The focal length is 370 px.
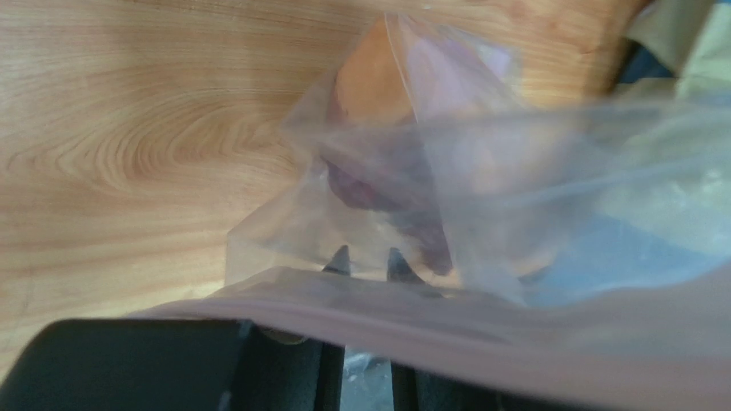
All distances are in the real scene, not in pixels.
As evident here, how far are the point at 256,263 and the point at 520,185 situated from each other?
8.59 inches

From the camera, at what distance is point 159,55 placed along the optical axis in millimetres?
148

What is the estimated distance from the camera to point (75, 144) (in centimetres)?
14.5

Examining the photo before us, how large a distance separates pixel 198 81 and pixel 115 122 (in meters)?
0.037

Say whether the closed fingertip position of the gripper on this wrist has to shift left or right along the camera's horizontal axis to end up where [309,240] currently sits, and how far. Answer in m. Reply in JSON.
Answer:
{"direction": "left", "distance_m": 0.035}

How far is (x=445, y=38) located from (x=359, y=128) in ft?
0.264

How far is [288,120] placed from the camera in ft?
0.621

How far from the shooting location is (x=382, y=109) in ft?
0.700

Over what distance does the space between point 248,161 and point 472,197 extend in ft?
0.529

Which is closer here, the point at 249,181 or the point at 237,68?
the point at 237,68

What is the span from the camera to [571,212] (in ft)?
1.075

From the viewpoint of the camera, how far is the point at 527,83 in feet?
0.966

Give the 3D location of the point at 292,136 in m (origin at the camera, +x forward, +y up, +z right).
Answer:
(0.196, 0.038, -0.042)

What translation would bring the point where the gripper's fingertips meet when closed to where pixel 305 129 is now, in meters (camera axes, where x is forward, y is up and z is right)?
(0.049, 0.062, -0.034)

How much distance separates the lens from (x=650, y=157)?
1.128ft

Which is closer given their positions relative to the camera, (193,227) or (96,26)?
(96,26)

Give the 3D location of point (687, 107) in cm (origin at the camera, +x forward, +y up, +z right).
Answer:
(33.4, 9.3, 28.9)

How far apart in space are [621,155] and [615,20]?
12.2 centimetres

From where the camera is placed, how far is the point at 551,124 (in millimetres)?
327

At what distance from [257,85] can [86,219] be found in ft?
0.311

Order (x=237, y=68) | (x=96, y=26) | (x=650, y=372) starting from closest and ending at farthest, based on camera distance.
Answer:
(x=650, y=372), (x=96, y=26), (x=237, y=68)

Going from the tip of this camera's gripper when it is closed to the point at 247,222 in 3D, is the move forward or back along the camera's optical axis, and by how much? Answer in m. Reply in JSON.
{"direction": "forward", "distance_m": 0.053}

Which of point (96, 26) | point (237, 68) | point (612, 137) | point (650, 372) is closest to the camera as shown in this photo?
point (650, 372)

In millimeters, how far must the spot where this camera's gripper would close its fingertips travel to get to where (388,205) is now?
88

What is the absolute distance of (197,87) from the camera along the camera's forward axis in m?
0.161

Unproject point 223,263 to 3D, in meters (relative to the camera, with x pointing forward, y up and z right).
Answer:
(0.205, -0.030, -0.081)

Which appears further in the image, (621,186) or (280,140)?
(621,186)
